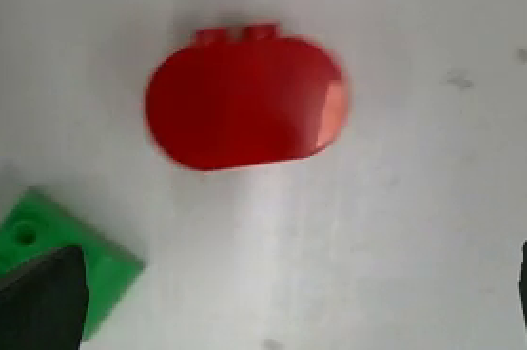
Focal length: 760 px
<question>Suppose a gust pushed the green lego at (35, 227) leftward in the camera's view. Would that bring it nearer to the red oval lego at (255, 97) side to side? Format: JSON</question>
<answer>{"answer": "no"}</answer>
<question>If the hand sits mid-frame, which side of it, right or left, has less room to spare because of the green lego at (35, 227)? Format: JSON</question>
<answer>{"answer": "left"}</answer>
